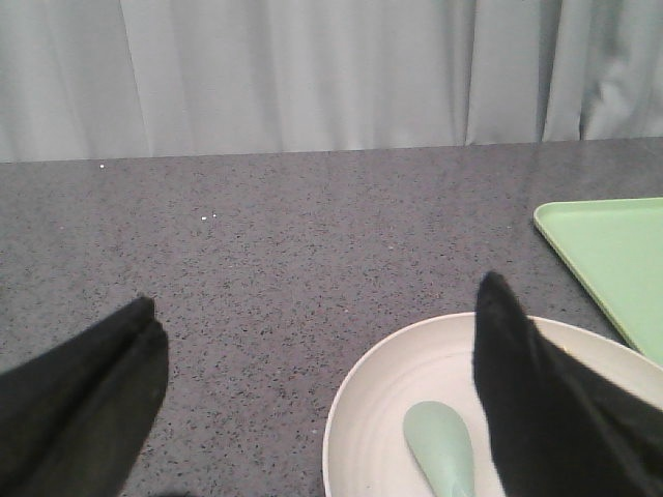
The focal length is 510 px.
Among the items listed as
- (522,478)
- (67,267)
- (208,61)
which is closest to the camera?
(522,478)

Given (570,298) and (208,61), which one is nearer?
(570,298)

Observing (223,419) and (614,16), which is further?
(614,16)

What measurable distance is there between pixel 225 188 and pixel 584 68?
0.493 m

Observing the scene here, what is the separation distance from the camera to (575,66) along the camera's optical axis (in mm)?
669

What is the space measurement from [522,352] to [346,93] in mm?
617

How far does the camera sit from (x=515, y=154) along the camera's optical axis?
0.681 m

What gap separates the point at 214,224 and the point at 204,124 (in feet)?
0.667

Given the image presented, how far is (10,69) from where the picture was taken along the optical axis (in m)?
0.637

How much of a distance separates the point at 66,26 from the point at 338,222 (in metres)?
0.408

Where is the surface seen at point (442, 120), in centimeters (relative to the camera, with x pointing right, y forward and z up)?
(15.2, 70.0, 14.4)

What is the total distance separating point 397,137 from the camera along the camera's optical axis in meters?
0.710

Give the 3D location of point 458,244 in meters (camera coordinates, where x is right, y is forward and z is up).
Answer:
(0.122, 0.493, -0.019)

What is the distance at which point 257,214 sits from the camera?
0.558 metres

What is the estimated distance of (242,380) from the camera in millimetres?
351

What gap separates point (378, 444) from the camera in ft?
0.986

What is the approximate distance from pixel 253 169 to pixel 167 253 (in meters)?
0.204

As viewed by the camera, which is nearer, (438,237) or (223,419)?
(223,419)

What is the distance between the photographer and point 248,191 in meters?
0.609

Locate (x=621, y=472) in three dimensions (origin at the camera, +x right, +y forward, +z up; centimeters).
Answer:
(3.7, 6.6, -3.2)

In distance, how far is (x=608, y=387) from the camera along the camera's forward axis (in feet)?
0.250

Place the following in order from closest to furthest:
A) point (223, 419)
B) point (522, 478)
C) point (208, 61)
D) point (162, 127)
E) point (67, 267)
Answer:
1. point (522, 478)
2. point (223, 419)
3. point (67, 267)
4. point (208, 61)
5. point (162, 127)

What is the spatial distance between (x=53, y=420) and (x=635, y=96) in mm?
799
